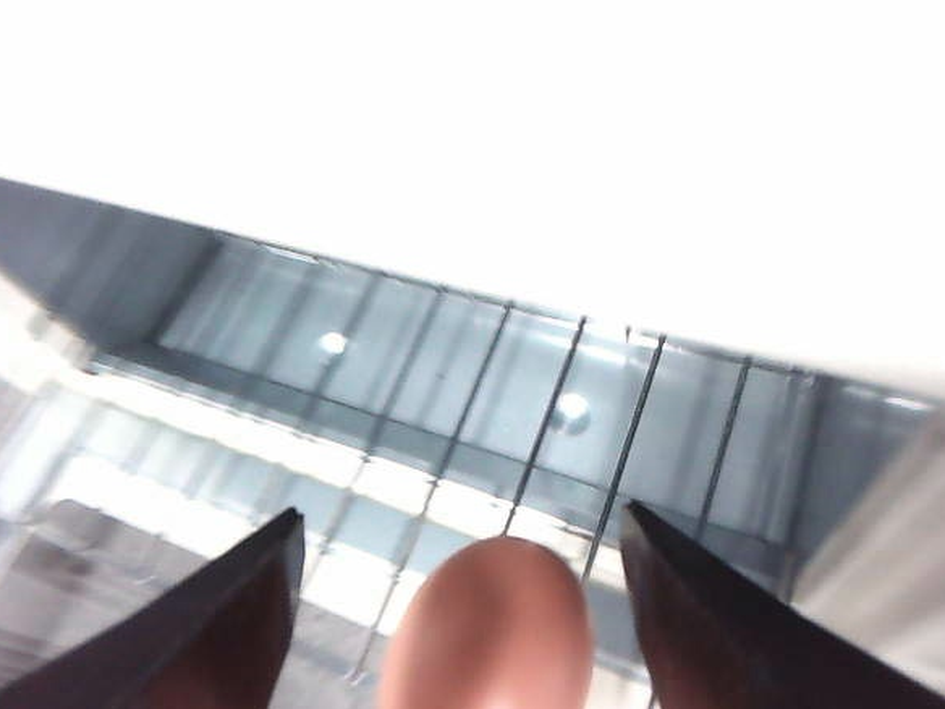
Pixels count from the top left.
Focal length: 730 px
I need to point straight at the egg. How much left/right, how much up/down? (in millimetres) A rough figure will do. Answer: It needs 4 millimetres to the right and 27 millimetres down.
